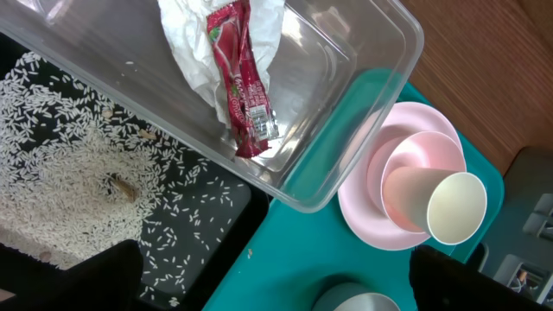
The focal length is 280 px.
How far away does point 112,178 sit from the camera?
0.271m

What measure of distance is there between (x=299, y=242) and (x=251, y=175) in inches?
6.07

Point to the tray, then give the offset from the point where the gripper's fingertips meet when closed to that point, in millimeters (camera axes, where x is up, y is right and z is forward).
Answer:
(251, 253), offset (-78, -30, 227)

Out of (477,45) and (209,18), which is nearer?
(209,18)

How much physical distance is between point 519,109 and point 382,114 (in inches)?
13.42

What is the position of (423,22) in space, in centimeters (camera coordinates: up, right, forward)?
(17.0, 18.6, 35.5)

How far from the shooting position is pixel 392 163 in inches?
13.82

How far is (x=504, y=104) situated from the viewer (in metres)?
0.410

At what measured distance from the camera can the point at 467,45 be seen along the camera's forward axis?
0.378m

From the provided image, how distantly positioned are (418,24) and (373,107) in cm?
7.7

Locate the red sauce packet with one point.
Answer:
(242, 86)

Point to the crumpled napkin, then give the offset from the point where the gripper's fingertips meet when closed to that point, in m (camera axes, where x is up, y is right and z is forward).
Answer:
(187, 34), offset (0.140, -0.078, 0.148)

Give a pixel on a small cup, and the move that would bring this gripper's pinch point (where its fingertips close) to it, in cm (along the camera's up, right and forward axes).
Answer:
[456,207], offset (-2.1, 19.0, 20.0)

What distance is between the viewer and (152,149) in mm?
278

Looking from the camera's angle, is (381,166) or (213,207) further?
(381,166)

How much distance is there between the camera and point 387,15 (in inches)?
9.13

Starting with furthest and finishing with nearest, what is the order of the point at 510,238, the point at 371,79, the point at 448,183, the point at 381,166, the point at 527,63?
the point at 527,63
the point at 510,238
the point at 381,166
the point at 371,79
the point at 448,183

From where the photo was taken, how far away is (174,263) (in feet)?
0.984

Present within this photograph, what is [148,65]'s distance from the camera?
0.876ft

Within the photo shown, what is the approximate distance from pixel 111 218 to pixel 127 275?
22.4cm

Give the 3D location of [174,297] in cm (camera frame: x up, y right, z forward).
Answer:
(-15.5, -11.4, 30.5)
